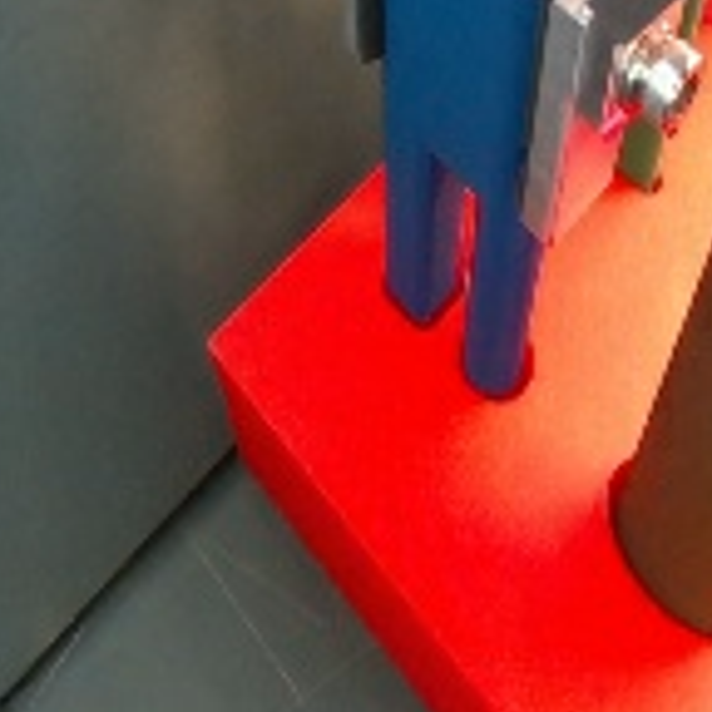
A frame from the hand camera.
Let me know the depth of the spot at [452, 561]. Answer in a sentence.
It's about 6.7 inches away.
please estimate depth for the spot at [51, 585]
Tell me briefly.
Depth: 8.4 inches.
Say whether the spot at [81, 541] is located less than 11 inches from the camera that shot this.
Yes
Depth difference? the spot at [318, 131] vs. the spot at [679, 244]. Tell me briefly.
1.5 inches.
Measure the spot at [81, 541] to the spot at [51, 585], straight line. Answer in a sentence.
The distance is about 0.4 inches.
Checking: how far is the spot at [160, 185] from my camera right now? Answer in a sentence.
The depth is 8.6 inches.
